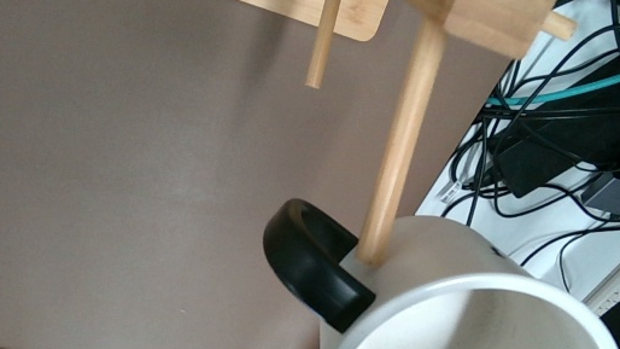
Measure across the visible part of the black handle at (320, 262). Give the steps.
Real size ~ 3.8 cm
Edge pixels: (271, 218), (369, 305)
Size in pixels = sqrt((369 - 271)**2 + (305 - 218)**2) = 131 px
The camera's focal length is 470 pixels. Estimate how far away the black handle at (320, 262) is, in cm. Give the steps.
Depth = focal length * real size / size in pixels = 470 * 3.8 / 131 = 13.6 cm
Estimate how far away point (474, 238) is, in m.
0.16
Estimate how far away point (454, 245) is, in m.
0.15
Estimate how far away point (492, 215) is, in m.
0.64
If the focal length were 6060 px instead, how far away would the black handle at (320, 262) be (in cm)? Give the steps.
Depth = focal length * real size / size in pixels = 6060 * 3.8 / 131 = 175.8 cm
